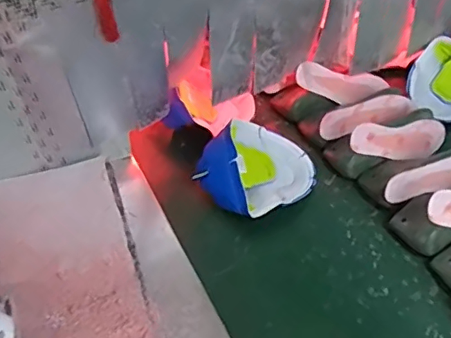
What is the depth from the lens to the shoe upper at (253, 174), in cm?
86.3
